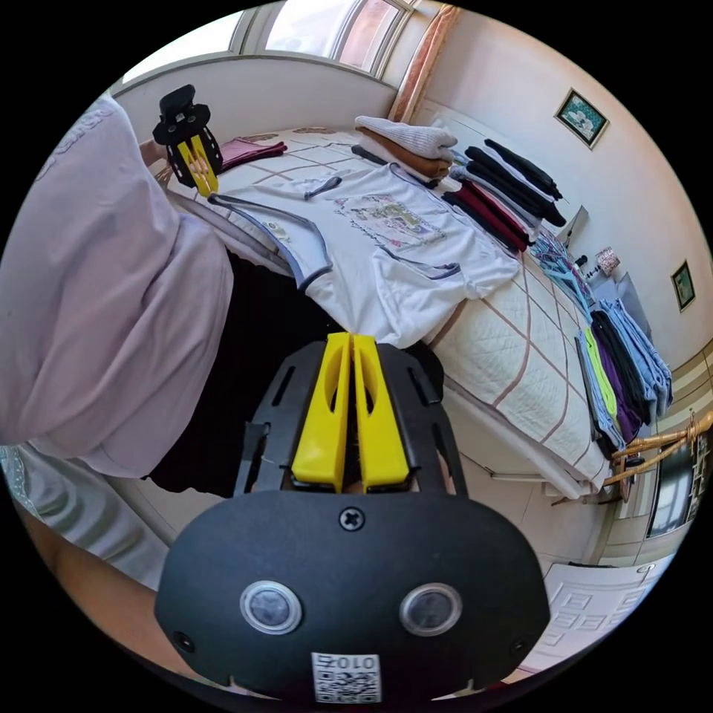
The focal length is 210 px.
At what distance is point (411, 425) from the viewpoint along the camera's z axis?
7.4 cm

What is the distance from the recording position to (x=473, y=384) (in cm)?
39.1

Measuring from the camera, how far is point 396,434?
0.07 m

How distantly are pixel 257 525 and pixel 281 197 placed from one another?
577 mm

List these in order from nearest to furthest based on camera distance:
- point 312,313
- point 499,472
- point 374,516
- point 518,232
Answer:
point 374,516, point 312,313, point 518,232, point 499,472

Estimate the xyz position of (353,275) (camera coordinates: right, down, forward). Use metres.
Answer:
(-0.003, -0.159, 0.359)

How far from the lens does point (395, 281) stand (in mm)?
357

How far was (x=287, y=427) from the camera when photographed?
72mm

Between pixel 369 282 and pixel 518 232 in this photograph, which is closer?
pixel 369 282

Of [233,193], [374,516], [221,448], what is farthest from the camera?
[233,193]

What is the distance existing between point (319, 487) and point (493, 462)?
1.01 metres

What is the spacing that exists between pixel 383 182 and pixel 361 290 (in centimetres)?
49.1

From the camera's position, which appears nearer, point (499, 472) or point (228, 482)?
point (228, 482)

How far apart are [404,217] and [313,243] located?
251mm

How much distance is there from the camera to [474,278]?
404mm

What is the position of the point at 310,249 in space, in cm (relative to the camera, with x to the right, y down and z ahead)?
(-8.8, -22.0, 36.1)

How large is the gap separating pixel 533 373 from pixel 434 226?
432 millimetres

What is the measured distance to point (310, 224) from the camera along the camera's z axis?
0.37m

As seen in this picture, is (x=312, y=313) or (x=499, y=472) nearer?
(x=312, y=313)

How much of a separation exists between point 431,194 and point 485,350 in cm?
63.1

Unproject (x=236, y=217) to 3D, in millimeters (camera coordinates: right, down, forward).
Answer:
(-296, -361, 392)

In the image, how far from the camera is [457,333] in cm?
36.5

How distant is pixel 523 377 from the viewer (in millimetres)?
358
